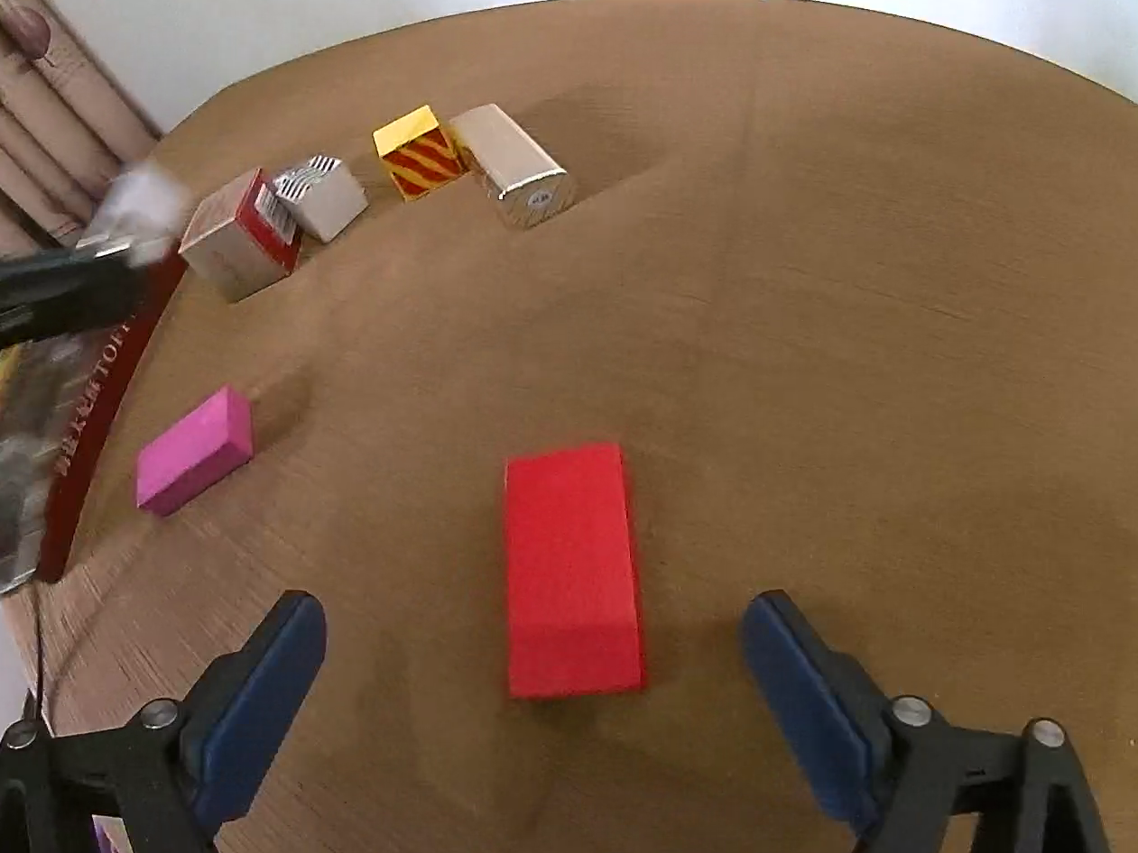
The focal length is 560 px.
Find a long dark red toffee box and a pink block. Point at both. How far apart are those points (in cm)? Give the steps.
Long dark red toffee box: at (575, 637), depth ≈ 12.2 cm
Pink block: at (209, 442), depth ≈ 19.2 cm
Difference across the image ≈ 14.3 cm
Depth difference = 19.2 - 12.2 = 7.0 cm
Distance = √(difference across the image² + depth difference²) = √(14.3² + 7.0²) = 15.9 cm
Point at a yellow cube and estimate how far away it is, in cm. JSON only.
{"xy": [414, 149], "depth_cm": 22.5}
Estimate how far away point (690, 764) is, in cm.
11.0
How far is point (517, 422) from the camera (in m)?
0.169
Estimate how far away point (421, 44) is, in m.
0.375
